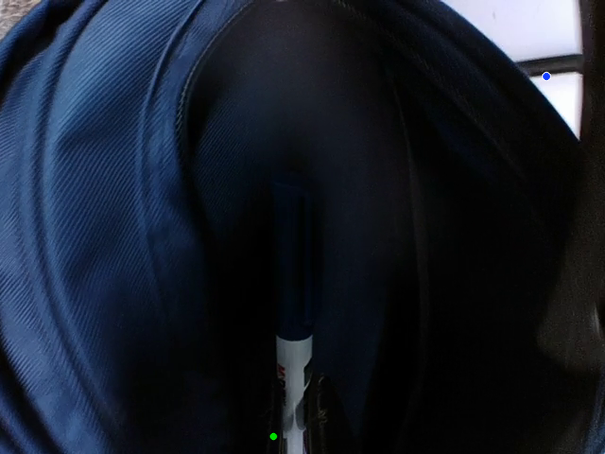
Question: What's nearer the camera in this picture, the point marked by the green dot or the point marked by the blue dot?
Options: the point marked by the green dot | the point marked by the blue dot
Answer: the point marked by the green dot

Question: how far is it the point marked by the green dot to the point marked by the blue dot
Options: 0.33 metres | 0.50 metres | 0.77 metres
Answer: 0.77 metres

